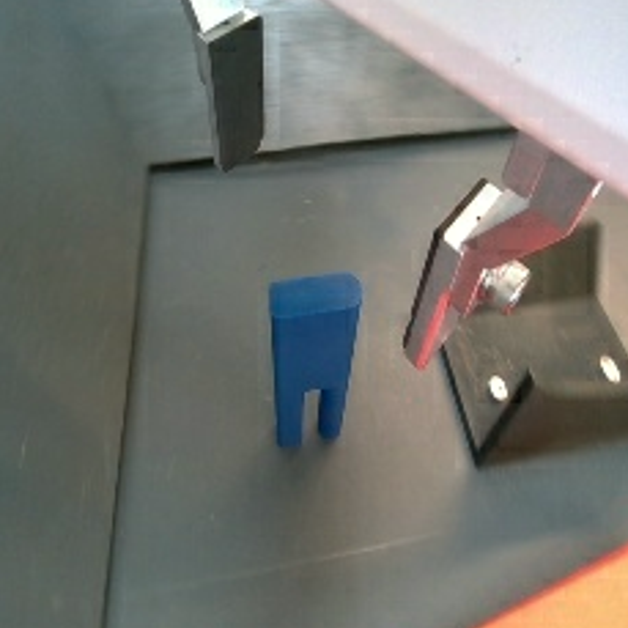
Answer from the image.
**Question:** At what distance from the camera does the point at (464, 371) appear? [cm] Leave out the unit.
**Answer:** 27.8

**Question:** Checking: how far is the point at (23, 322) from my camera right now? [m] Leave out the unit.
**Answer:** 0.222

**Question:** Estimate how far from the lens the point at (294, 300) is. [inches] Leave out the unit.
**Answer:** 7.1

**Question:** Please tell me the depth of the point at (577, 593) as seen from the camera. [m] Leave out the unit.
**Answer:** 0.181

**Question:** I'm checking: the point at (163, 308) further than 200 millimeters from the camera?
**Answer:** Yes

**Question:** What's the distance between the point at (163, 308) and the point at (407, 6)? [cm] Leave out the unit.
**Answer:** 25.7

